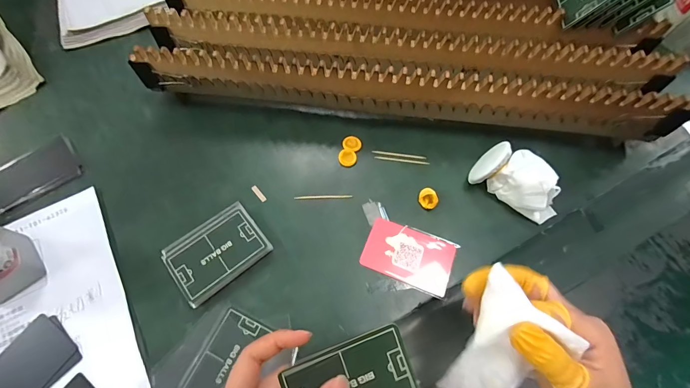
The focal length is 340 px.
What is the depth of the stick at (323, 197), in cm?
36.2
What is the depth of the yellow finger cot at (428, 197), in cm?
35.4
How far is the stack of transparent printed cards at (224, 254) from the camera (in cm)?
33.1
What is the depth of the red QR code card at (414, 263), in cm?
33.6
